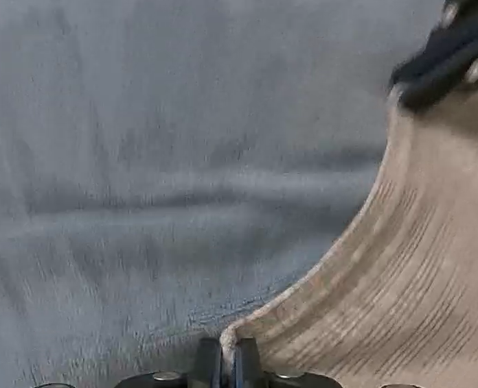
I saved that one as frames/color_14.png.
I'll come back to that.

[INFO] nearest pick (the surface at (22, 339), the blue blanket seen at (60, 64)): surface at (22, 339)
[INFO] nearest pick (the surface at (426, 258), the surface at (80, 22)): surface at (426, 258)
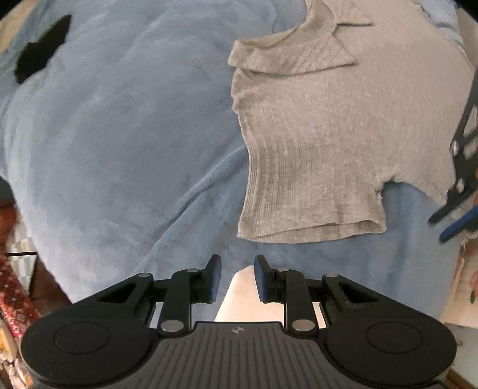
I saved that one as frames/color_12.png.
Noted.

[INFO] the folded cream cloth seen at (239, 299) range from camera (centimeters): 18.1
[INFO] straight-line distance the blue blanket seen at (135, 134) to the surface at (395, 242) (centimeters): 31.9
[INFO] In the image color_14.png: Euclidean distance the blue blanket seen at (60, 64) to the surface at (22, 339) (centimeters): 10.3
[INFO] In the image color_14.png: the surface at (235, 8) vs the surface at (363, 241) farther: surface at (235, 8)
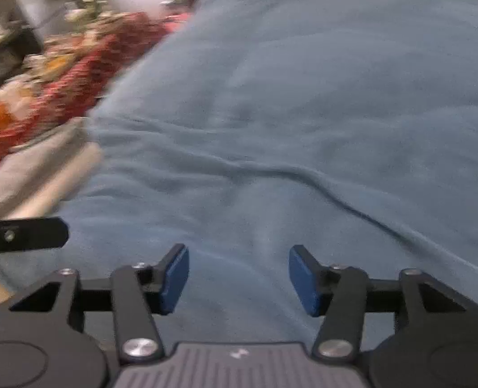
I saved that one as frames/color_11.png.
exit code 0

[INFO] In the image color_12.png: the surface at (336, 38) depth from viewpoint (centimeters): 22.8
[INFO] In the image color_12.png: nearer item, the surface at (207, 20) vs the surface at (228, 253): surface at (228, 253)
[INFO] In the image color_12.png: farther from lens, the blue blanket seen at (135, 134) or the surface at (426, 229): blue blanket seen at (135, 134)
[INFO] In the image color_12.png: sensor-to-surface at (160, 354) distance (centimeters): 4.7
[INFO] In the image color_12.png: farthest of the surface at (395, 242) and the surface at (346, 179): surface at (346, 179)
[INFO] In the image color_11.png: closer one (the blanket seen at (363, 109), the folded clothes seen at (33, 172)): blanket
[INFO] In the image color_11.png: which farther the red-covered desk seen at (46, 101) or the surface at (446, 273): red-covered desk seen at (46, 101)
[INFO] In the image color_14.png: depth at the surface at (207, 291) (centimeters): 15.7
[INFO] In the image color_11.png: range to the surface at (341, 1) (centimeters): 52.3
